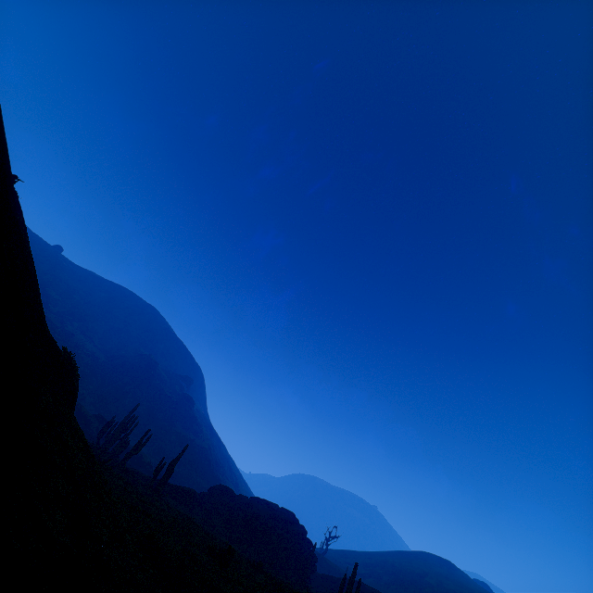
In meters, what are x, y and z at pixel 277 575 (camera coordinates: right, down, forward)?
(-1.38, 20.26, 21.50)

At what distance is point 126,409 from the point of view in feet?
201

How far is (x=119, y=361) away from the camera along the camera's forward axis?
7500 cm

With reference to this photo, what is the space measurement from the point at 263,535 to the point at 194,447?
137ft

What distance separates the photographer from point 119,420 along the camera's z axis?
189ft

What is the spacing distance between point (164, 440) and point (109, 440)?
31.8 metres

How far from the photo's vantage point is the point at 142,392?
68.4 meters

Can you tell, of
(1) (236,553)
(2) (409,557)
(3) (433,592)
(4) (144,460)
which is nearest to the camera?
(1) (236,553)

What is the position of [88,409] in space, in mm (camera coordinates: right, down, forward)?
(-37490, 20290, 53438)

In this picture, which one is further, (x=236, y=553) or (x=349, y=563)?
(x=349, y=563)

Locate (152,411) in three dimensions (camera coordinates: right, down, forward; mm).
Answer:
(-31981, 25605, 65812)

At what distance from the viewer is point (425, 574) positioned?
65125mm

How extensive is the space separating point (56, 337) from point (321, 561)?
70.9 metres

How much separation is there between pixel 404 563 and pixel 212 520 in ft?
218

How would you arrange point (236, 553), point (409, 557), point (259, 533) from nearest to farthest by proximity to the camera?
1. point (236, 553)
2. point (259, 533)
3. point (409, 557)

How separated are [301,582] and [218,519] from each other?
31.3 feet

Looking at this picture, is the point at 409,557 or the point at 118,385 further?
the point at 409,557

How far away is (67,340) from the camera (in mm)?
65625

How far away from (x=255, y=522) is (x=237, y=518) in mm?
1849

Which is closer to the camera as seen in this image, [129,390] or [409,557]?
[129,390]

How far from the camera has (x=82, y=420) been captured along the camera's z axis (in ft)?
137

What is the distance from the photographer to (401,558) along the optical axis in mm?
74188

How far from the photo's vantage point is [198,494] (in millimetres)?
35062
